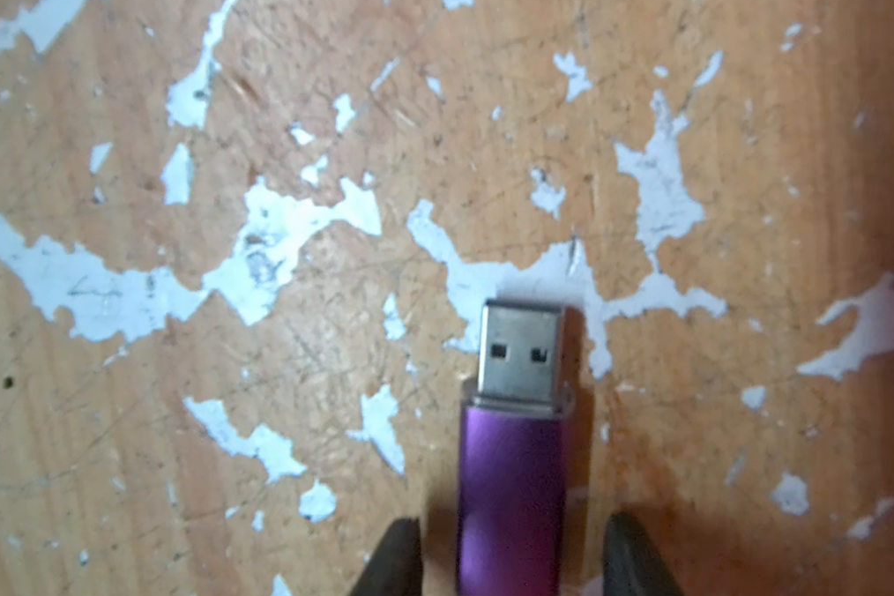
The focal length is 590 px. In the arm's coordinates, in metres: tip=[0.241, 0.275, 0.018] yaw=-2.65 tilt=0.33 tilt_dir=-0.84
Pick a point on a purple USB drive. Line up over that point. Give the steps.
Purple USB drive: pixel (517, 400)
Where the gripper would land: (519, 552)
Offset right in the image ≈ -0.001 m
Offset up in the image ≈ 0.024 m
Image right, in the arm's axes = (cos(yaw), sin(yaw)) = (cos(-2.65), sin(-2.65)) = (-0.882, -0.472)
Image up, in the arm's axes = (-sin(yaw), cos(yaw)) = (0.472, -0.882)
Move = offset right × image right + offset up × image up = -0.001 × (-0.882, -0.472) + 0.024 × (0.472, -0.882) = (0.012, -0.021) m
New position = tip + move = (0.241, 0.275) + (0.012, -0.021) = (0.253, 0.254) m
Distance to move = √(0.012² + (-0.021)²) = 0.024 m
Already lined up (within 0.02 m)? 0.024 ≥ 0.02, so no
